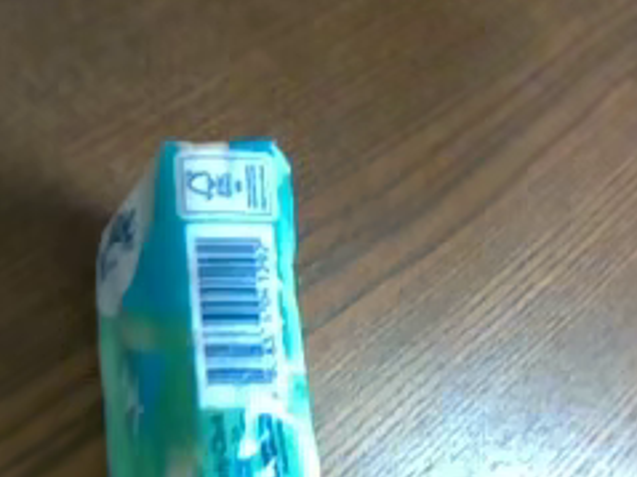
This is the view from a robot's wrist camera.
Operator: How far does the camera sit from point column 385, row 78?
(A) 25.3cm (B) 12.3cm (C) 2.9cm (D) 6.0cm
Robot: A
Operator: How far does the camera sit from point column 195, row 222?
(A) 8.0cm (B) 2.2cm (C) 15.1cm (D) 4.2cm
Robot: C
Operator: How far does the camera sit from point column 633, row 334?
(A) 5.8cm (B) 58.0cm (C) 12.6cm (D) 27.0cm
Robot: D
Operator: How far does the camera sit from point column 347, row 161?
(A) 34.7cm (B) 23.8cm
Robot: B
